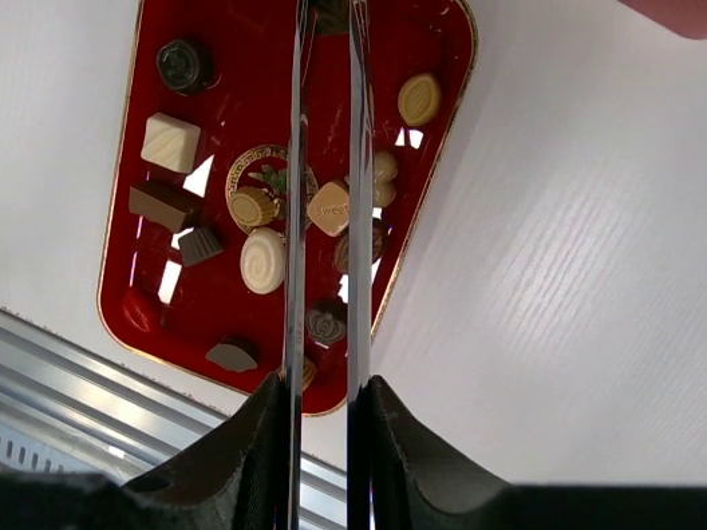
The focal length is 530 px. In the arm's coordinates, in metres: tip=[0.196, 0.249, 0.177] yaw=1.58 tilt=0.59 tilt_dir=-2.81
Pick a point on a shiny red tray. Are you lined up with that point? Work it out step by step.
Shiny red tray: at (418, 36)
Spot straight below the gripper: (384, 271)
Offset right in the image ~ 0.011 m
Offset up in the image ~ 0.116 m
Image right, in the arm's axes = (cos(yaw), sin(yaw)) = (cos(1.58), sin(1.58)) = (-0.009, 1.000)
Image up, in the arm's axes = (-sin(yaw), cos(yaw)) = (-1.000, -0.009)
Move = offset right * image right + offset up * image up = 0.011 * (-0.009, 1.000) + 0.116 * (-1.000, -0.009) = (-0.116, 0.010) m
New position = tip + move = (0.196, 0.249) + (-0.116, 0.010) = (0.080, 0.259) m
Distance to move = sqrt((-0.116)**2 + 0.010**2) = 0.116 m
Lined up (within 0.02 m)? 0.116 >= 0.02, so no
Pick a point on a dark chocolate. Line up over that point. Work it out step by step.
Dark chocolate: at (168, 206)
Spot straight below the gripper: (384, 271)
Offset right in the image ~ -0.121 m
Offset up in the image ~ 0.032 m
Image right, in the arm's axes = (cos(yaw), sin(yaw)) = (cos(1.58), sin(1.58)) = (-0.009, 1.000)
Image up, in the arm's axes = (-sin(yaw), cos(yaw)) = (-1.000, -0.009)
Move = offset right * image right + offset up * image up = -0.121 * (-0.009, 1.000) + 0.032 * (-1.000, -0.009) = (-0.031, -0.121) m
New position = tip + move = (0.196, 0.249) + (-0.031, -0.121) = (0.165, 0.128) m
Distance to move = sqrt((-0.031)**2 + (-0.121)**2) = 0.125 m
Lined up already (within 0.02 m)? 0.125 >= 0.02, so no
